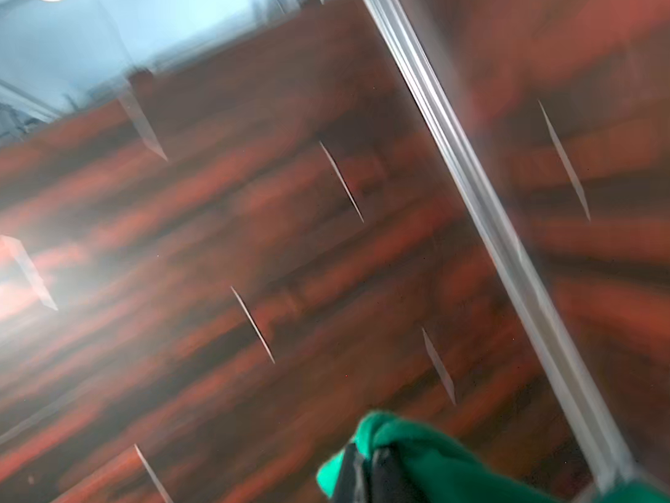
Q1. If I'm looking through this camera, how far away is the spot at <447, 173>? Use a full sentence.
A1. The spot at <447, 173> sits 70.3 centimetres from the camera.

Q2. i need the depth for the spot at <545, 246>
Use a full sentence.
A2. The scene depth at the spot at <545, 246> is 62.7 centimetres.

Q3. From the camera, how far is the spot at <167, 273>? Use a full sentence.
A3. In camera coordinates, the spot at <167, 273> has a depth of 64.6 centimetres.

Q4. Depth of the spot at <311, 35> from the viewer? Use a full sentence.
A4. From the lens, the spot at <311, 35> is about 66.6 centimetres away.

